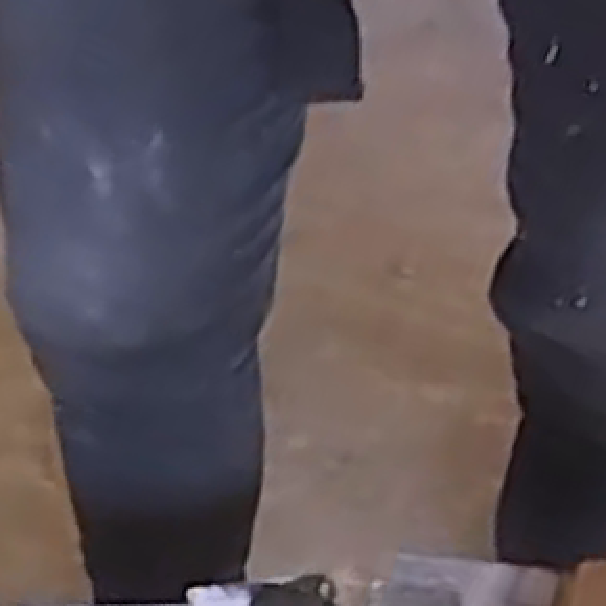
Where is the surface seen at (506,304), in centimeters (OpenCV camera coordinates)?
(8.8, 0.1, 62.2)

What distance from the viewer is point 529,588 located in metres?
0.588

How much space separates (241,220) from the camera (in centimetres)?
62.3

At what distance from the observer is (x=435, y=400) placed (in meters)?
1.210

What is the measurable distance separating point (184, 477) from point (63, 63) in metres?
0.268

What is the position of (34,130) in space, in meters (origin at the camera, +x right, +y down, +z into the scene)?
(-0.108, -0.069, 0.580)

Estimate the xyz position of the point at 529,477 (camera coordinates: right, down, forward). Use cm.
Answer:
(11.5, 8.9, 72.4)

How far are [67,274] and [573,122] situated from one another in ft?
0.721

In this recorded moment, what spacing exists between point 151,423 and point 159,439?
2.2 cm

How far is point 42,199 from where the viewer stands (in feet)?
1.959

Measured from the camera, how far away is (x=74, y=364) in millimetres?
656

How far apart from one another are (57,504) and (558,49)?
628 mm

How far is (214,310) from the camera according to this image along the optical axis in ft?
2.088

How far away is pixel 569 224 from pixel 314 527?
621 millimetres

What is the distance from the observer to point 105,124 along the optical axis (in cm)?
56.6

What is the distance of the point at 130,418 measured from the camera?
2.230 ft

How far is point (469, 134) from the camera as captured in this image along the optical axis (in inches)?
54.42
